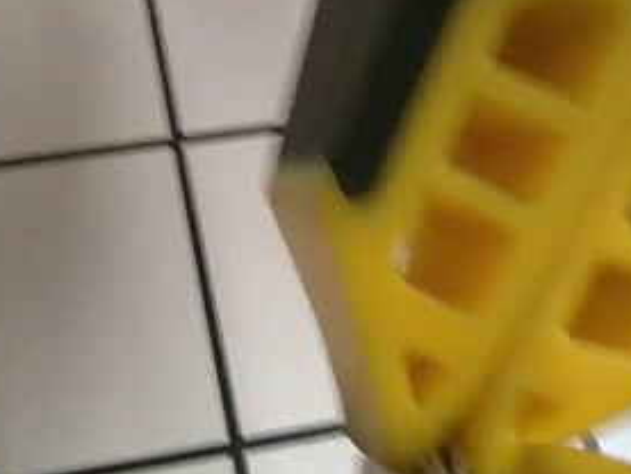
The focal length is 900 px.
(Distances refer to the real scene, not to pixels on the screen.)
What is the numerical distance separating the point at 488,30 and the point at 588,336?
3.9 centimetres

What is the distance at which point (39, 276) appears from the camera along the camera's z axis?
26.5cm

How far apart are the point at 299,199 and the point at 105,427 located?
17.5 centimetres

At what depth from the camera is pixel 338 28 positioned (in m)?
0.10

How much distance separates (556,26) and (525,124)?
1.1 cm

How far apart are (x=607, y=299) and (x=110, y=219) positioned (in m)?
0.20

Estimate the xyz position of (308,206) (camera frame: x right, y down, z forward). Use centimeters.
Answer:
(-0.1, -0.3, 9.3)

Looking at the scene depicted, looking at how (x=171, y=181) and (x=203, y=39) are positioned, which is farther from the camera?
(x=203, y=39)

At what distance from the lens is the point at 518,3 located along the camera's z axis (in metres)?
0.09

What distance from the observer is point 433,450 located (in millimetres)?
104

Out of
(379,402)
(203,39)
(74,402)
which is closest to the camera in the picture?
(379,402)

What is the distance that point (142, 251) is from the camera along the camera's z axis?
0.27 meters

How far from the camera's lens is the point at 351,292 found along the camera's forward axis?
9.5cm

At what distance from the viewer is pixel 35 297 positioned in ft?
0.86

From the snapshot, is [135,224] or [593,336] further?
[135,224]

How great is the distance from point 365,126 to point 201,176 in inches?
8.05

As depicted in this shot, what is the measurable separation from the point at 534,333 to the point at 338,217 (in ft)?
0.08

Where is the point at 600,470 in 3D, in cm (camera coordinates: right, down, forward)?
(2.6, 2.1, 8.9)

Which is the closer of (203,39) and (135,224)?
(135,224)

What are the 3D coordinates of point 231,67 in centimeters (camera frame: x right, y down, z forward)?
(-2.9, -5.9, 30.8)

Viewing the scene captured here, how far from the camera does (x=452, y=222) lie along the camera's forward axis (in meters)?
0.10

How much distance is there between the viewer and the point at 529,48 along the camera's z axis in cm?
9.6

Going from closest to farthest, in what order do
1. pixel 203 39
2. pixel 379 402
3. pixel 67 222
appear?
pixel 379 402 < pixel 67 222 < pixel 203 39
